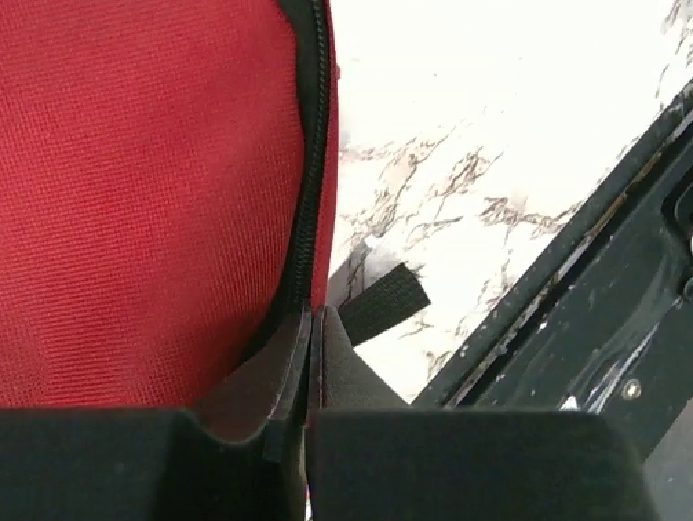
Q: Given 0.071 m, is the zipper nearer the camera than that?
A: no
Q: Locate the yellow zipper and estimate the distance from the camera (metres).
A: This photo doesn't show any yellow zipper.
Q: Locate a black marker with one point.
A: I can't spot any black marker.
